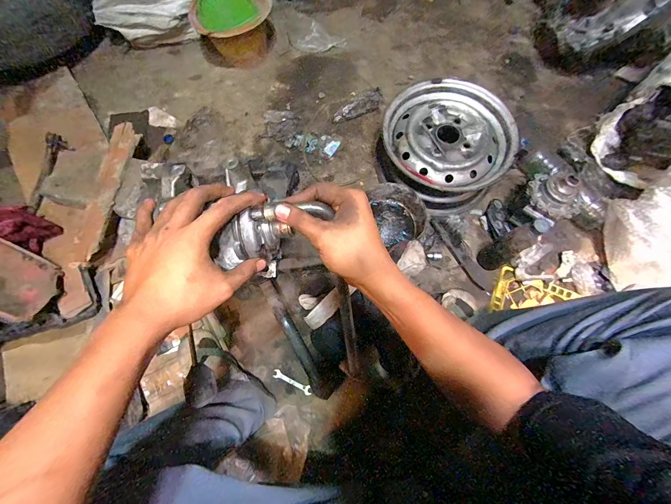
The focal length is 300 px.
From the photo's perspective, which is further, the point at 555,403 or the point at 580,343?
the point at 580,343

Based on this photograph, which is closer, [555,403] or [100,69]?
[555,403]

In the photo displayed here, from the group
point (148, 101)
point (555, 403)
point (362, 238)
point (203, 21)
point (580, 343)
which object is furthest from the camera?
point (148, 101)

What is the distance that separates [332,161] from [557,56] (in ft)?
2.564

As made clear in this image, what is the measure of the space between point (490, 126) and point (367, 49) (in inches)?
24.20

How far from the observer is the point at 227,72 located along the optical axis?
1.066 m

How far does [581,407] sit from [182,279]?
1.357 feet

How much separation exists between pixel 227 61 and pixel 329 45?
0.366 meters

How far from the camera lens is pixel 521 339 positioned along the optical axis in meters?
0.457

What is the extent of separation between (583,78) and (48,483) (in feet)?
4.305

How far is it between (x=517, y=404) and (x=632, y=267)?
68.8 cm

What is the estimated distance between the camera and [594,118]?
851 mm

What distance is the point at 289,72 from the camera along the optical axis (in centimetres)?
105.2

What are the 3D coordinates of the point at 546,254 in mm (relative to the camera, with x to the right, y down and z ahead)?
(563, 6, 795)

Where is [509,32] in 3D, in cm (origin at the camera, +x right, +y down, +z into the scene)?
(61.6, -77.3, 105.3)

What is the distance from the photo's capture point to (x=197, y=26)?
3.058 feet

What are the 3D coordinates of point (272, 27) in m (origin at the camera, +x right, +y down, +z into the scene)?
(-0.231, -0.822, 1.095)

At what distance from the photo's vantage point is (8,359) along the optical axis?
2.259 feet

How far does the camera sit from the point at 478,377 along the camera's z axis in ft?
1.069

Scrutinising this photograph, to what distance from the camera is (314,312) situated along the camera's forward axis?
0.720m

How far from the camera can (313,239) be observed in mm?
294

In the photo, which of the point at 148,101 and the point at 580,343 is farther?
the point at 148,101

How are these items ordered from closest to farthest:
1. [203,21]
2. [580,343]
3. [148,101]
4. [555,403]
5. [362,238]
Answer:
[362,238] < [555,403] < [580,343] < [203,21] < [148,101]
